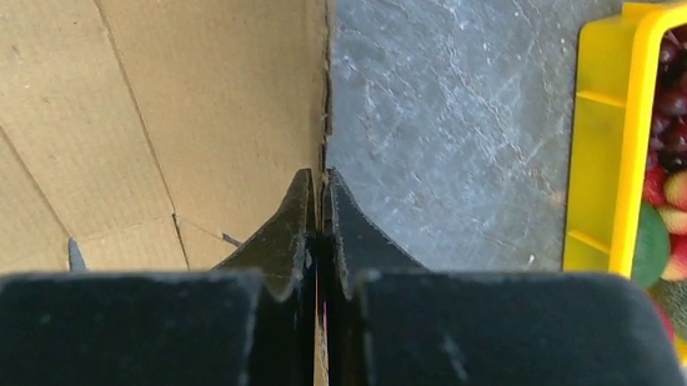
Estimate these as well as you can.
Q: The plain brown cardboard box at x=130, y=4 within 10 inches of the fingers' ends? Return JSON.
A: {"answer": true}
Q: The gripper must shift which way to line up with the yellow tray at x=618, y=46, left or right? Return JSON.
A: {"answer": "right"}
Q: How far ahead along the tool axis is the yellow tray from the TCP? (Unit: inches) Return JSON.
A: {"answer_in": 6.6}
